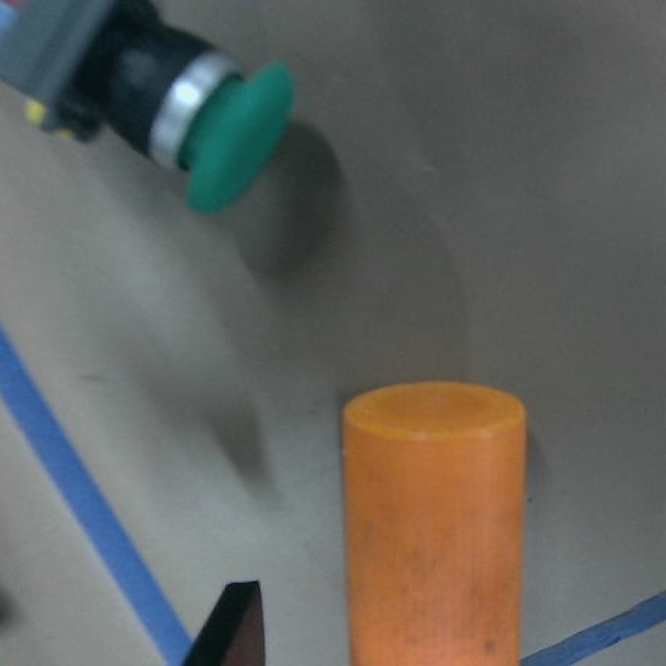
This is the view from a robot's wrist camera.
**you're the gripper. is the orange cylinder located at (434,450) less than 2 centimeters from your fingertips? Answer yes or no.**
No.

